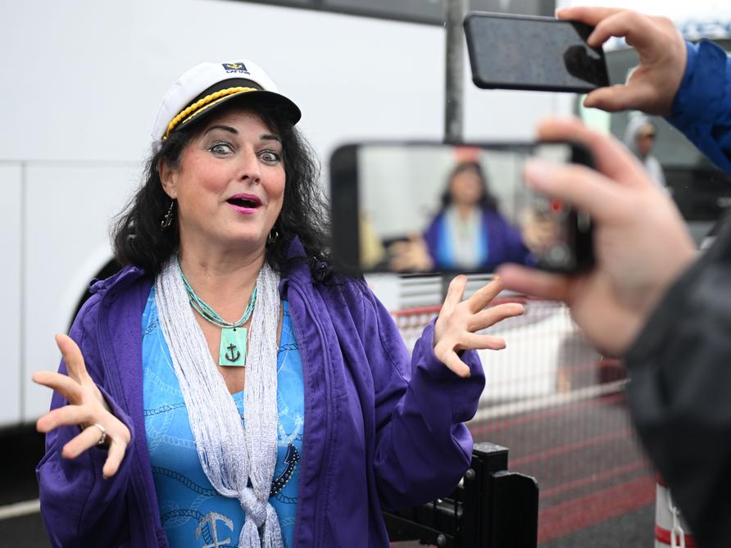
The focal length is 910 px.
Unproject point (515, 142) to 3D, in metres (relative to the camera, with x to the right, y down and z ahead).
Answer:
(0.15, -0.13, 0.88)

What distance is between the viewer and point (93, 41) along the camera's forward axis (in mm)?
5513

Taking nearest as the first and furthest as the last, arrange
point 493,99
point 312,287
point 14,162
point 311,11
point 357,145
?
1. point 357,145
2. point 312,287
3. point 14,162
4. point 311,11
5. point 493,99

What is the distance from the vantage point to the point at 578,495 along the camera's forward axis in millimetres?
5210

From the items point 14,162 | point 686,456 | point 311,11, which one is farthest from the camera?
point 311,11

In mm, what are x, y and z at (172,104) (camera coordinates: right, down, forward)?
(-474, -417, 2245)

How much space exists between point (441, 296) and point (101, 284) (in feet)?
7.14

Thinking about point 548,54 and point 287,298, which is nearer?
point 548,54

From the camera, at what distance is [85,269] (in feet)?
18.2

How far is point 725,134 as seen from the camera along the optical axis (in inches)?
53.9

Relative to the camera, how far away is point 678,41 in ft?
4.41

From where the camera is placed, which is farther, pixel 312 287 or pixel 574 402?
pixel 574 402

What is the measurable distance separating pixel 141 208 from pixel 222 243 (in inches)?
12.4

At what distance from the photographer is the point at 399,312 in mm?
3747

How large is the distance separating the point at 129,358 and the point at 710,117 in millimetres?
1266

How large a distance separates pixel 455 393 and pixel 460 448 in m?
0.15

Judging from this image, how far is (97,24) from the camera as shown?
553cm

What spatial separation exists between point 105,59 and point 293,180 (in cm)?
360

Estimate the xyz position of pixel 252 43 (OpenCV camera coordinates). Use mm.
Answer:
(-741, -1520, 6007)

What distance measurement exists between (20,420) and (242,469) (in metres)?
3.90

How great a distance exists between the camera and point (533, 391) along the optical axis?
473cm

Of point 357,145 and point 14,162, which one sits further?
point 14,162

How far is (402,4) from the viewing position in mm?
6601
